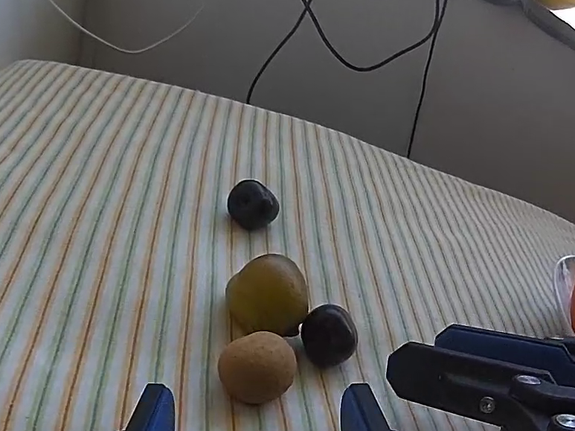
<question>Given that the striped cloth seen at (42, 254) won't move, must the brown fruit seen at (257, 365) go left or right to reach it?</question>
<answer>left</answer>
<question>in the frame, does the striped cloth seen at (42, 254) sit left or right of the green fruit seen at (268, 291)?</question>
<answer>left</answer>
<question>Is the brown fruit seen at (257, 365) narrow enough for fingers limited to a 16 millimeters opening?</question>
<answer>No.</answer>
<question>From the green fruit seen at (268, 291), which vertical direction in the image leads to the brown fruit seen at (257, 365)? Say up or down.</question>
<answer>down</answer>
